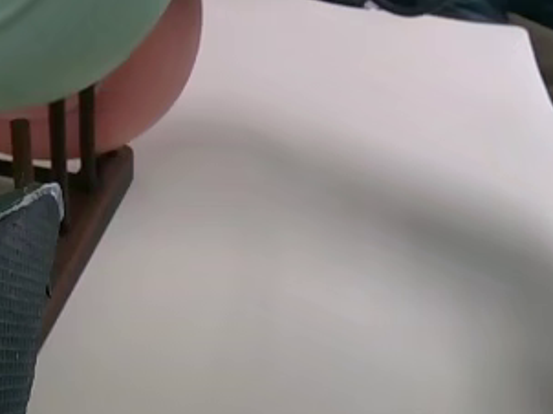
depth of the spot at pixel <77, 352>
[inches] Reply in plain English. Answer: The range from the camera to the spot at pixel <77, 352> is 11.6 inches.
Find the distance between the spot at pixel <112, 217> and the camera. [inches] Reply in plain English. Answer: The spot at pixel <112, 217> has a depth from the camera of 14.6 inches.
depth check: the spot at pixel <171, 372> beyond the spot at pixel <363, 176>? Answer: no
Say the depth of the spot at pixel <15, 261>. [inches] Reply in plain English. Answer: The spot at pixel <15, 261> appears at a camera distance of 3.3 inches.
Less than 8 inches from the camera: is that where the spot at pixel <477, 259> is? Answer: no
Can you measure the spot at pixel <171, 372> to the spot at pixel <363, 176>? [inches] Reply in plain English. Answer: Measured in 3D, the distance from the spot at pixel <171, 372> to the spot at pixel <363, 176> is 7.5 inches.
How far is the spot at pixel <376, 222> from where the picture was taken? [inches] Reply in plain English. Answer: From the lens, the spot at pixel <376, 222> is about 15.6 inches away.
